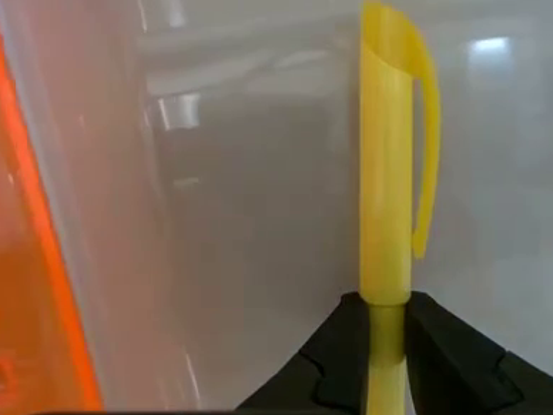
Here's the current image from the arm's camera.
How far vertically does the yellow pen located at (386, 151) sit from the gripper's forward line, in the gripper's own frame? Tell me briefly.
Target offset 3.8 cm up.

